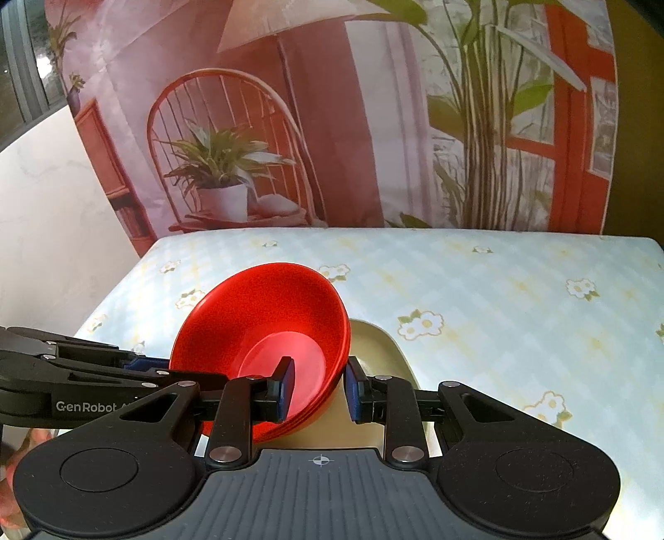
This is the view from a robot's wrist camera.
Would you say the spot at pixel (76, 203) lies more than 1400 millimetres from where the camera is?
no
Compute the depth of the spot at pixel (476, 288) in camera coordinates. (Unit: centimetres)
approximately 31.1 centimetres
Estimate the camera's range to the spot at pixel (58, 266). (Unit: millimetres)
approximately 839 millimetres
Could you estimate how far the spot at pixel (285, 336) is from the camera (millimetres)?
approximately 202 millimetres
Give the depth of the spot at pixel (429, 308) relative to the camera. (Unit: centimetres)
approximately 30.8 centimetres
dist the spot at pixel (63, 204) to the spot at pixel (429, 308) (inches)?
approximately 46.2 inches
